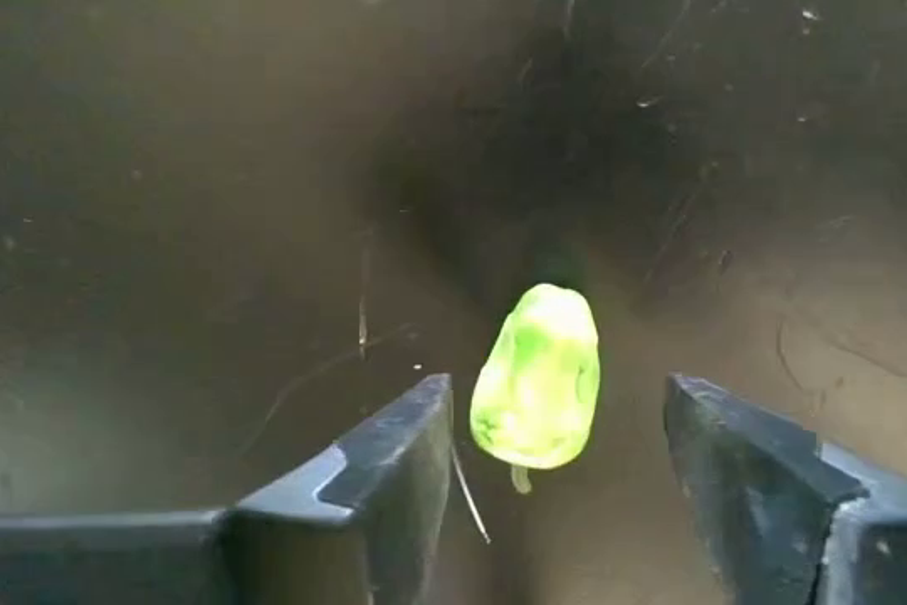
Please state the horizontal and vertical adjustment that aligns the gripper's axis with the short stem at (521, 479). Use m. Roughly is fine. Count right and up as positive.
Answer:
(-0.01, -0.05)
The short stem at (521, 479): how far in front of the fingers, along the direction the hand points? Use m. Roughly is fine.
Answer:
0.03
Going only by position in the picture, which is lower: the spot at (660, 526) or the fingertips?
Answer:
the spot at (660, 526)
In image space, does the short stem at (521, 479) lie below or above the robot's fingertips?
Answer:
below
